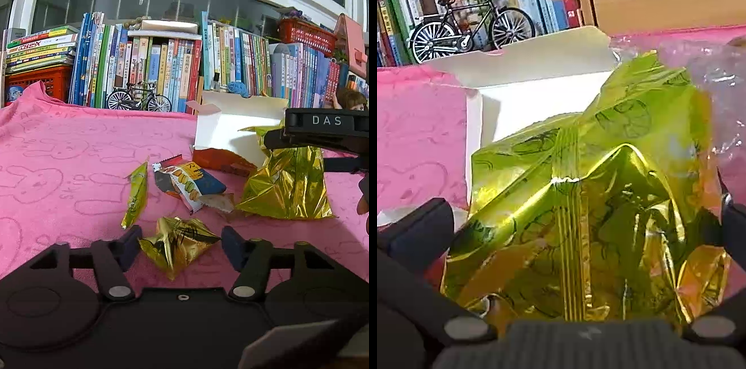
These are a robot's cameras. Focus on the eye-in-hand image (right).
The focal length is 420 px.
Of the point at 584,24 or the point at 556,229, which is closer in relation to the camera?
the point at 556,229

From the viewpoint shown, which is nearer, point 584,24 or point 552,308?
point 552,308

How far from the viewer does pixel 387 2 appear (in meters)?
0.536

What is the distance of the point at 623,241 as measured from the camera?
0.383 ft

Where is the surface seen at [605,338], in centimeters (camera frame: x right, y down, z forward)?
(0.6, 2.3, 5.9)

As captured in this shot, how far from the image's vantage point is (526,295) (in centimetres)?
12.1

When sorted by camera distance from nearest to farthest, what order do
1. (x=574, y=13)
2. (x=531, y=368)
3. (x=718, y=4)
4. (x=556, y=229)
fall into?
(x=531, y=368), (x=556, y=229), (x=718, y=4), (x=574, y=13)

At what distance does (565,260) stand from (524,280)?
14mm

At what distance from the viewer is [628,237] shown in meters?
0.117

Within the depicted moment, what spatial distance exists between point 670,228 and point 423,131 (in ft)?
1.083

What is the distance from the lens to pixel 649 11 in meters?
0.458

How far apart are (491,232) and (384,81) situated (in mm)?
479

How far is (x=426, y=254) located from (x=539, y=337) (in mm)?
59

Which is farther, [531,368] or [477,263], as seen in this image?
[477,263]

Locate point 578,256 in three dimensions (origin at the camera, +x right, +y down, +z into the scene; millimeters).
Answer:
(4, 20, 118)

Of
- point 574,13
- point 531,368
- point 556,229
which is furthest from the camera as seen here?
point 574,13

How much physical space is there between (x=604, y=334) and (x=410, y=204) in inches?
10.71

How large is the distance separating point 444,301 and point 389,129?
386 mm

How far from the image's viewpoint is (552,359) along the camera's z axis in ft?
0.180

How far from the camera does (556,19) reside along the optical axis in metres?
0.517

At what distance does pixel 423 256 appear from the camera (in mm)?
107

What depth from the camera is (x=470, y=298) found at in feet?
0.399

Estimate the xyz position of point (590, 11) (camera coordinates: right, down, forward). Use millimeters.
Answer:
(34, -207, 478)
